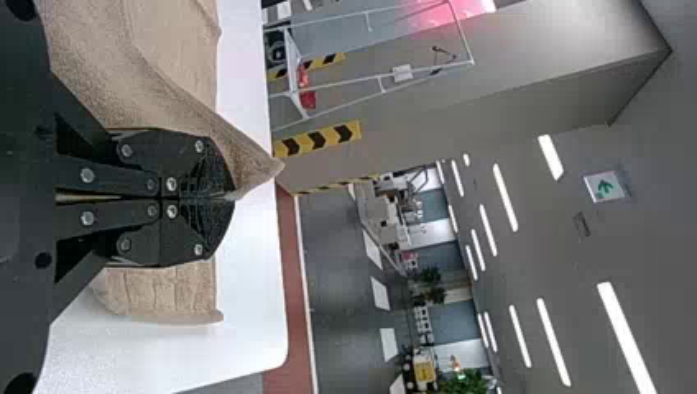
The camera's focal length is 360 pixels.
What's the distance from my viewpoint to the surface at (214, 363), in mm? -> Depth: 355 millimeters.
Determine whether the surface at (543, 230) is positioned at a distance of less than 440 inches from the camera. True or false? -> True.
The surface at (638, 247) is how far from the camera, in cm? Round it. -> The camera is 280 centimeters from the surface at (638, 247).
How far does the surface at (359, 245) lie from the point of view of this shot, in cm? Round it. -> I'd estimate 622 centimeters.
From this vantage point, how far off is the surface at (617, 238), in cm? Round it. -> Somewhere near 307 centimeters.
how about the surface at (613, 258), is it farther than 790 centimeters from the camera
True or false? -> False.
